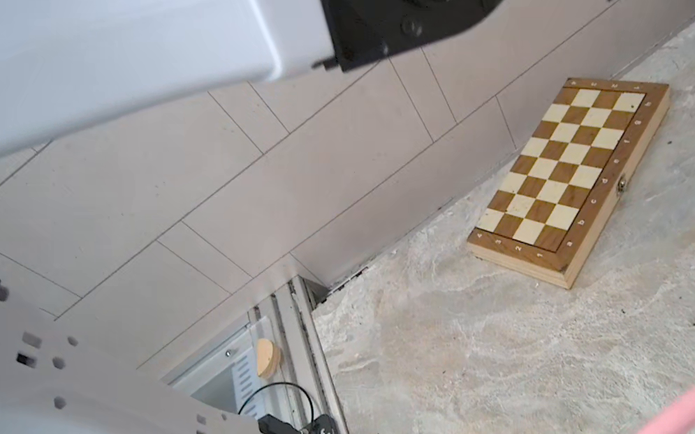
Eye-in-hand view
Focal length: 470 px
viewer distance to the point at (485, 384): 16.9 inches.
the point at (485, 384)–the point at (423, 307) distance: 4.8 inches.
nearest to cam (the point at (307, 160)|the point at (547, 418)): The point at (547, 418).
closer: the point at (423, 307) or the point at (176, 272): The point at (423, 307).
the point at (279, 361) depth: 23.5 inches.
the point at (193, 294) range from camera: 26.0 inches.
